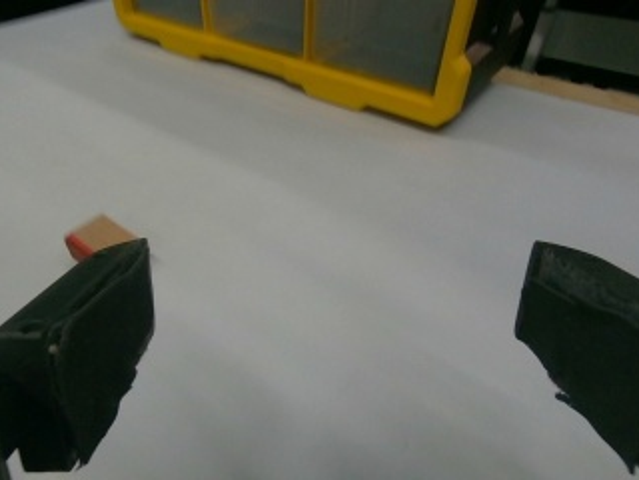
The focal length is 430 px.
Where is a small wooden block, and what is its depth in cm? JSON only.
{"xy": [98, 235], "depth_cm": 22.6}
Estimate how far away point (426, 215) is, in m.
0.261
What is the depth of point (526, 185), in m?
0.281
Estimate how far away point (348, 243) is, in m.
0.242
